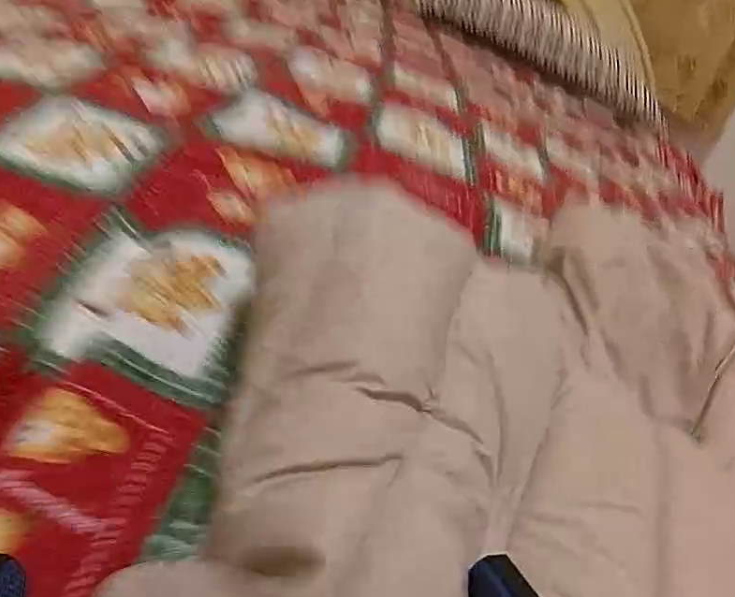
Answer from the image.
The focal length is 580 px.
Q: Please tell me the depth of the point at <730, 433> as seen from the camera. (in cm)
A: Maybe 27 cm.
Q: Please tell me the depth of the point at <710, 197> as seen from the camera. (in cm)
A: Somewhere near 140 cm.
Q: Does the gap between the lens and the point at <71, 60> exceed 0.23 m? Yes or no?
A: Yes.
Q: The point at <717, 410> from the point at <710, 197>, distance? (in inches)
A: It's about 56 in.
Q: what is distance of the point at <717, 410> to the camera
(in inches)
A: The depth is 11 in.
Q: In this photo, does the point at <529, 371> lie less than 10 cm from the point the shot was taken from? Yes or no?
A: No.
